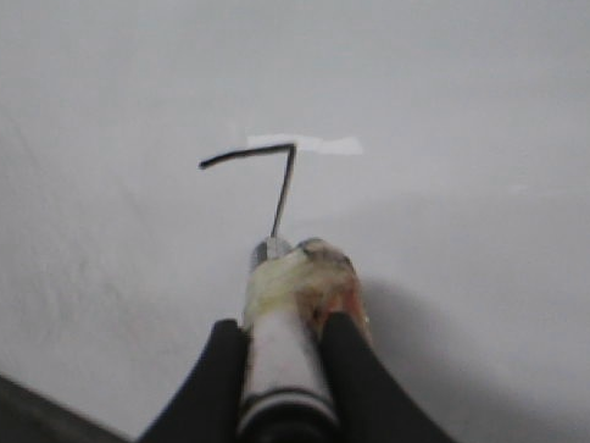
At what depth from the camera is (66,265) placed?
0.28 metres

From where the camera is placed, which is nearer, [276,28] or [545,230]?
[545,230]

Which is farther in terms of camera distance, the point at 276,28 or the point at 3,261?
the point at 3,261

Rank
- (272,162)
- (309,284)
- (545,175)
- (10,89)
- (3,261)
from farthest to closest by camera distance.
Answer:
1. (3,261)
2. (10,89)
3. (272,162)
4. (545,175)
5. (309,284)

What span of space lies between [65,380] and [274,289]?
0.768ft

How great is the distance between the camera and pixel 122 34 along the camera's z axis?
0.23 m

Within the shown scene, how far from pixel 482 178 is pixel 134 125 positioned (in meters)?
0.14

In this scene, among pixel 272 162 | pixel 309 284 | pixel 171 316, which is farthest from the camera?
pixel 171 316

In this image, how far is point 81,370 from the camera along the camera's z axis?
0.29 metres

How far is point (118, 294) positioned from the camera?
0.864ft

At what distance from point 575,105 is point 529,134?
0.48 inches

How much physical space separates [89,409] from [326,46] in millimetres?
216

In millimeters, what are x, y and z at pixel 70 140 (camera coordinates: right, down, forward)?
(-100, -36, 262)

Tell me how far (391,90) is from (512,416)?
95 mm

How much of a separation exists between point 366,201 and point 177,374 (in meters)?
0.12

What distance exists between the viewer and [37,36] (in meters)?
0.26

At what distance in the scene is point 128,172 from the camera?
0.24 meters

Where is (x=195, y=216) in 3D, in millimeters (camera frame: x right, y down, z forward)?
(-38, -2, 225)

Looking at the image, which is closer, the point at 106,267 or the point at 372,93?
the point at 372,93

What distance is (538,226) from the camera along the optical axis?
0.15m

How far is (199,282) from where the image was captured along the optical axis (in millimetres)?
231

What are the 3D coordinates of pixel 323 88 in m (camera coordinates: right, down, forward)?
(0.009, -0.041, 0.182)

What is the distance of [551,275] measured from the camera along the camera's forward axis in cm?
15.4
